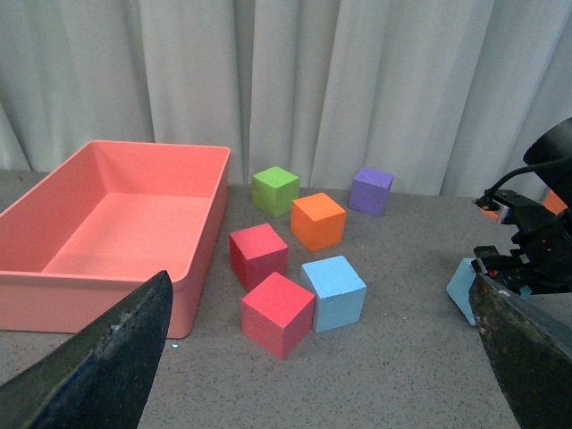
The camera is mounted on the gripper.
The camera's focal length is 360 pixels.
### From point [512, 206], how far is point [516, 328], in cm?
35.7 centimetres

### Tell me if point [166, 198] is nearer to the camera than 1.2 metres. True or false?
true

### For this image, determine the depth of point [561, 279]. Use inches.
13.6 inches

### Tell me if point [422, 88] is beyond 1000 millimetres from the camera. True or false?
false

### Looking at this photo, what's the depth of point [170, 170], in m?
0.637 metres

